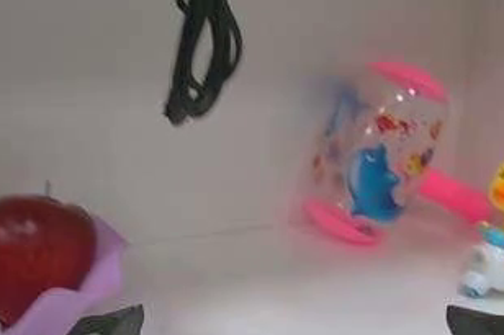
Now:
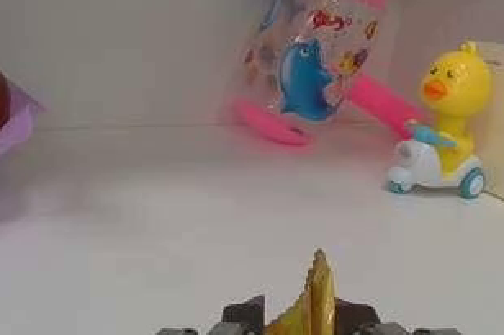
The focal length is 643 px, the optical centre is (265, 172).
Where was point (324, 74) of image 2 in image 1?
[392, 176]
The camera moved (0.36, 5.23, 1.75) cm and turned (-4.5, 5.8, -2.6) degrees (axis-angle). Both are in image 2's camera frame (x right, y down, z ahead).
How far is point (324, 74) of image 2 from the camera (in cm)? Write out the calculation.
In image 1: (392, 176)
Lens distortion: small
Without the rotation = (392, 176) rotated by (4.5, -5.8, 2.6) degrees = (327, 130)
Parallax in y = 130 − 74 = 56 px
Pixels from centre = 130 − 172 = -42 px
Depth = (focal length × move down − pixels from centre × move ahead) ÷ parallax = (643 × 5.23 − (-42) × 1.75) ÷ 56 = (3362.89 − (-73.5)) ÷ 56 = 3436.39 ÷ 56 = 61.4 cm
